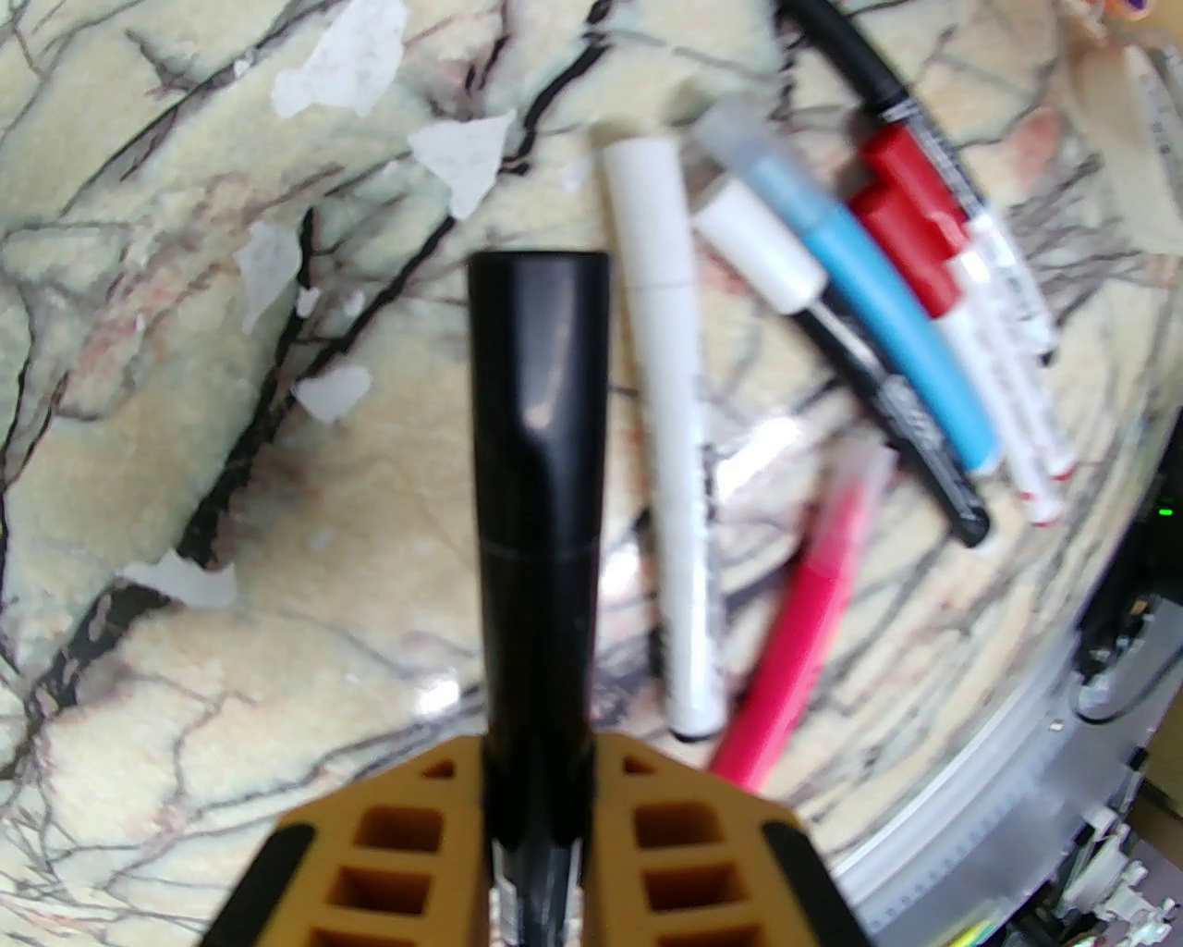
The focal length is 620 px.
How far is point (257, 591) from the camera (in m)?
0.13
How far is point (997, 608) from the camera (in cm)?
18.1
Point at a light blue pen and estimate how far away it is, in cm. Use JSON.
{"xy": [733, 133], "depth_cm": 11.6}
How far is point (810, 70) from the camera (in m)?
0.13
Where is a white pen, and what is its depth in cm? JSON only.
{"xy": [647, 189], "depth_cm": 11.3}
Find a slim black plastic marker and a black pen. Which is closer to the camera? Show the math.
Slim black plastic marker: at (536, 307), depth ≈ 5.4 cm
Black pen: at (827, 28), depth ≈ 11.3 cm
Compare the depths: 5.4 < 11.3
Answer: slim black plastic marker
